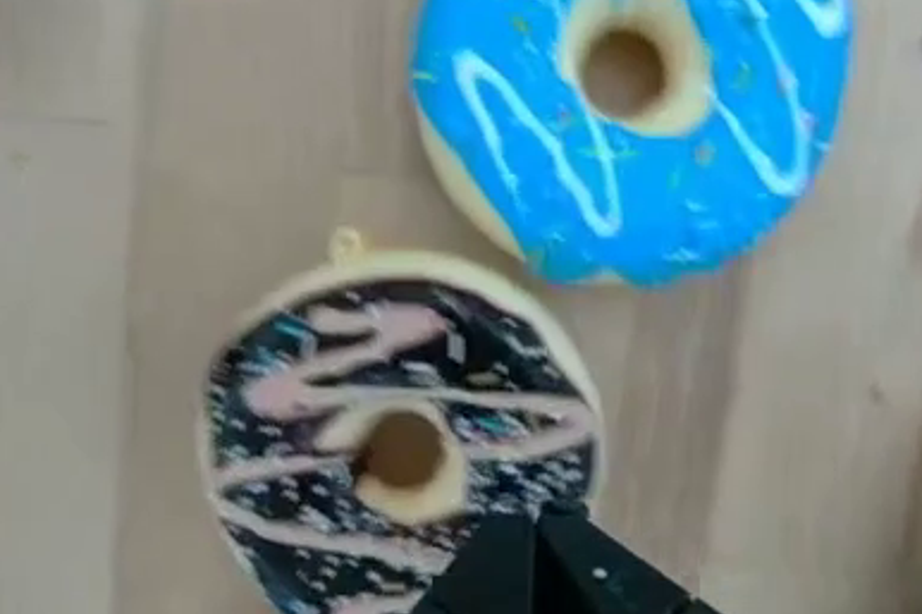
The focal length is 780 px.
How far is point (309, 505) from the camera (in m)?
0.15
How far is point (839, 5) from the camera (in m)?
0.14
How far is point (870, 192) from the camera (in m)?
0.17
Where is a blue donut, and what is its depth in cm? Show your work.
Pixel: (619, 199)
Endpoints: (421, 124), (834, 124)
Span in pixels = 834 - 421 = 413 px
True span ≈ 7.6 cm
Depth = focal length × true span / span in pixels = 780 × 7.6 / 413 = 14.4 cm
